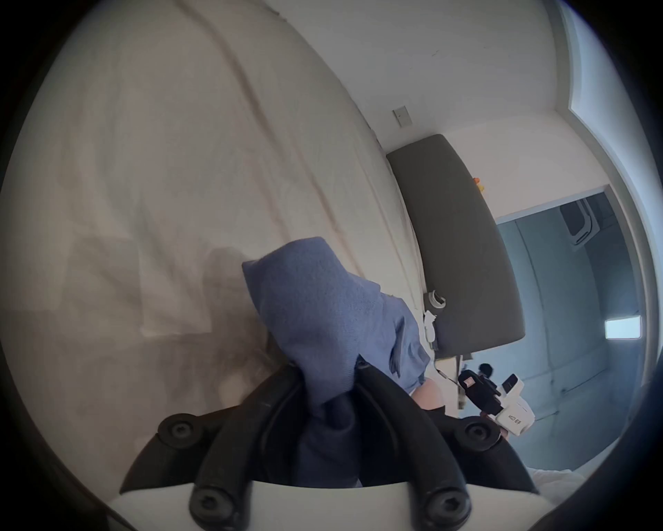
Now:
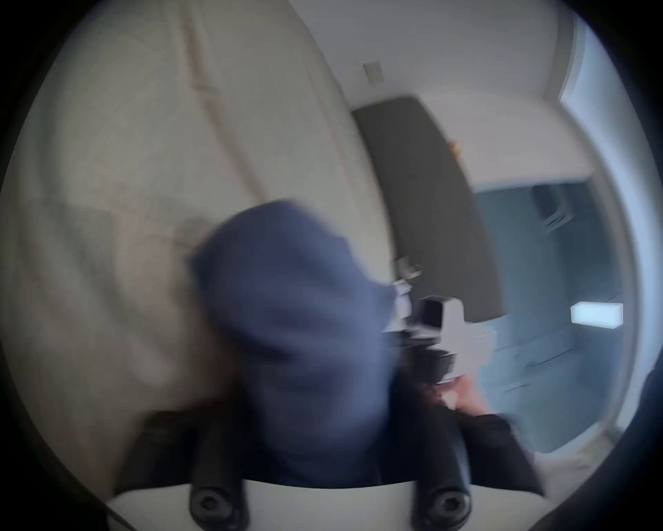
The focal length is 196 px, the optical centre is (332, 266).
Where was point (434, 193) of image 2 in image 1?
[459, 229]
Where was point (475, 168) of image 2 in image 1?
[496, 201]
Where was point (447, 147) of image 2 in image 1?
[471, 182]
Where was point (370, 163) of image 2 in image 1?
[404, 204]
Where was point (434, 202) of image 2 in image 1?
[460, 238]
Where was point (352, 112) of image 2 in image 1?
[386, 155]
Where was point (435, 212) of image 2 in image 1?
[460, 247]
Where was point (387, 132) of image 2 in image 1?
[417, 174]
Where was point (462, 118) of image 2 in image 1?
[483, 152]
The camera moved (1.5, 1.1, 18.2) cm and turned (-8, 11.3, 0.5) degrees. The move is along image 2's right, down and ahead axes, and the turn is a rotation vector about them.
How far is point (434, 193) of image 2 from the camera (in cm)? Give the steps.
In image 1: (459, 229)
Lens distortion: too large to triangulate
Estimated depth ≈ 83.1 cm
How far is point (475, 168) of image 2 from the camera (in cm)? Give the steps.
In image 1: (496, 201)
Lens distortion: too large to triangulate
Estimated depth ≈ 82.4 cm
